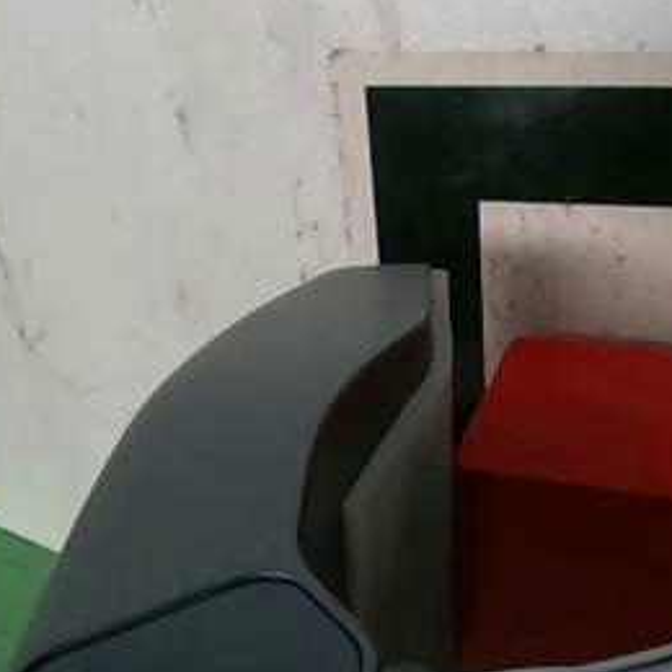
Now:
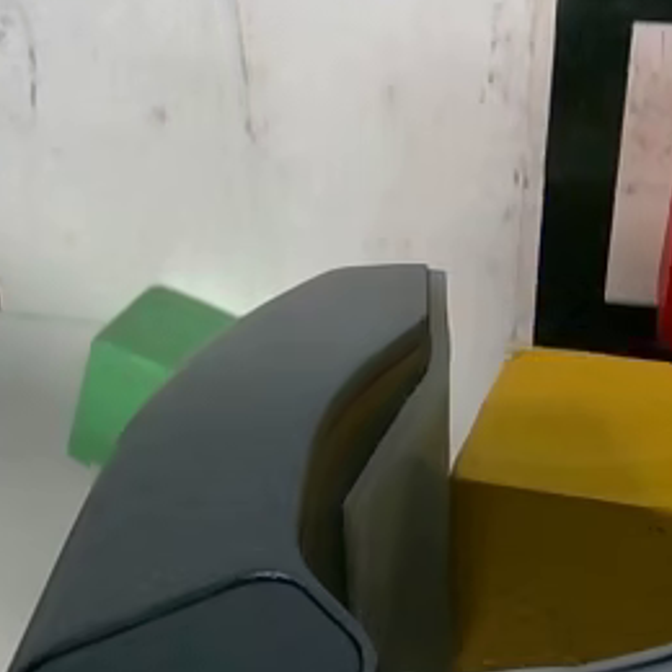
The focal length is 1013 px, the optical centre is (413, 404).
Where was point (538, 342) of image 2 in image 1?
hidden
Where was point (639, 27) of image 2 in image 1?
[488, 208]
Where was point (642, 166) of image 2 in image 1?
hidden
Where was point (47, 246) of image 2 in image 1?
out of view
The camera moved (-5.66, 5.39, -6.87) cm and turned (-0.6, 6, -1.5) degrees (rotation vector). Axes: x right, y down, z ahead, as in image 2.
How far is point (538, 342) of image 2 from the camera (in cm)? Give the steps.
In image 1: hidden, so can't triangulate
Depth by eye ≈ 27.8 cm
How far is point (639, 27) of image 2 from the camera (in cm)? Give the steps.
In image 1: (488, 208)
Lens distortion: small
Corrected for the turn = (488, 208) rotated by (0.6, -6, 1.5) degrees = (387, 198)
Shift in x = 387 - 639 = -252 px
Pixels from centre = 387 - 413 = -26 px
Depth = (focal length × move right - pixels from centre × move ahead) / shift = (1013 × (-5.66) - (-26) × (-6.87)) / (-252) = (-5733.58 - 178.62) / (-252) = -5912.2 / (-252) = 23.5 cm
